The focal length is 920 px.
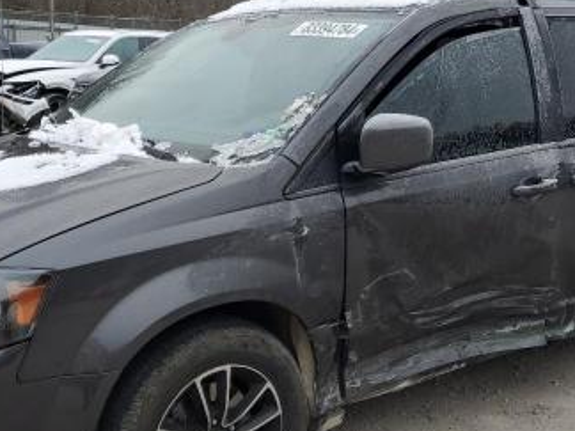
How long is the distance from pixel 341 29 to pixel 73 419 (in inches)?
73.6

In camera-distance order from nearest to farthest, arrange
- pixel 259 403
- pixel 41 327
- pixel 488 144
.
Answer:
pixel 41 327
pixel 259 403
pixel 488 144

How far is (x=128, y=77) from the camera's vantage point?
14.0 ft

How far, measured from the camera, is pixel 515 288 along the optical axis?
3837 mm

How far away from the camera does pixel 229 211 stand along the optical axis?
9.65ft

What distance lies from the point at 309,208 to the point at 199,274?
49 centimetres

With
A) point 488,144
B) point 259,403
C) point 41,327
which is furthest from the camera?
point 488,144

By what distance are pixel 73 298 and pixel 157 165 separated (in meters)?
0.72

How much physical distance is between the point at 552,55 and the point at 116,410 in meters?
2.49

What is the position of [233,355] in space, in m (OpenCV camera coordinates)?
(-0.17, 0.45, 2.91)

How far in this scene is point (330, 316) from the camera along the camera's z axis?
320 centimetres

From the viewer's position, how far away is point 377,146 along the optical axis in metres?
3.14

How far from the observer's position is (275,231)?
3011 millimetres

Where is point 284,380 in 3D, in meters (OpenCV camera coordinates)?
(-0.01, 0.55, 3.06)

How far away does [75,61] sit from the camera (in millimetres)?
14150

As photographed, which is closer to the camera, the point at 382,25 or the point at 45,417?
the point at 45,417

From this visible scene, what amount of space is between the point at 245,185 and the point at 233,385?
0.66m

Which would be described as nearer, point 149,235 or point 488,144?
point 149,235

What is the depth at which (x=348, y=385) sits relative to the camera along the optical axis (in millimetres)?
3329

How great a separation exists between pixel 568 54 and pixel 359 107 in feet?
4.37

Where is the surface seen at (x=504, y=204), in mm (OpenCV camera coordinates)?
(873, -42, 3716)

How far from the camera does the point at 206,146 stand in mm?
3358
